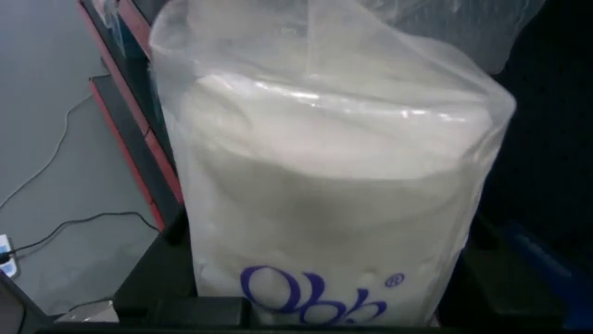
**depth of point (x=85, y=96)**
Estimated at 135.3 centimeters.

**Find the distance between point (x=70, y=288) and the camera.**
102.3 centimeters from the camera.

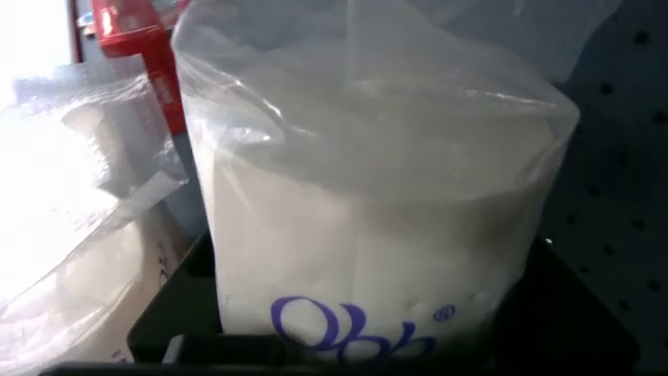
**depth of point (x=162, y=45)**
Estimated at 34.8 centimeters.

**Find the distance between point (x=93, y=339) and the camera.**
12.1 centimeters from the camera.

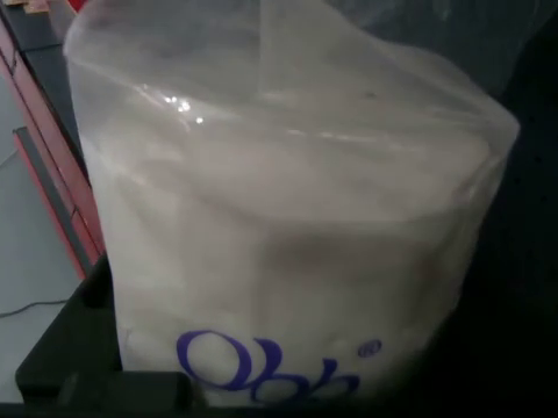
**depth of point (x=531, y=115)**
Estimated at 34.0 centimeters.

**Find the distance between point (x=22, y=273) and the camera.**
114.9 centimeters from the camera.

